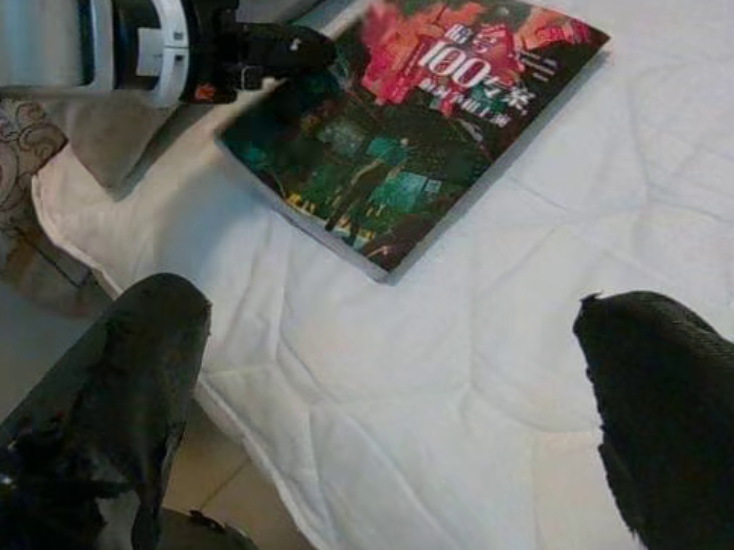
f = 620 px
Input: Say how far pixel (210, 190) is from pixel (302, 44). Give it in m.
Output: 0.116 m
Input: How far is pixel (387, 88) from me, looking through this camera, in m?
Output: 0.390 m
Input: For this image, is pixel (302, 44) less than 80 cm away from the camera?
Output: yes
